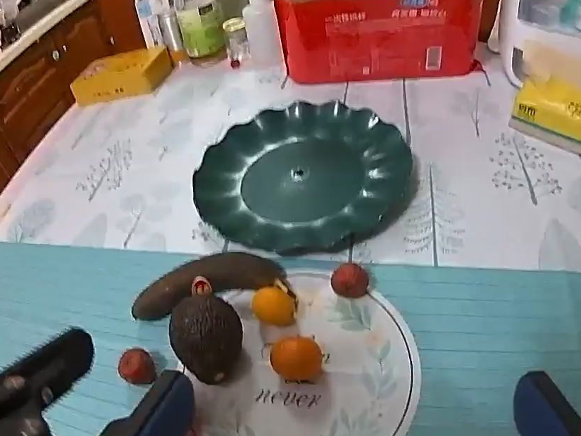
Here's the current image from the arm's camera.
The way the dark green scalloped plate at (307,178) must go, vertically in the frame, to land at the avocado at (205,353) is down.
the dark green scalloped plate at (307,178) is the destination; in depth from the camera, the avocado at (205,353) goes farther
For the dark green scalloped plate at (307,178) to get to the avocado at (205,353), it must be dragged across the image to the left.
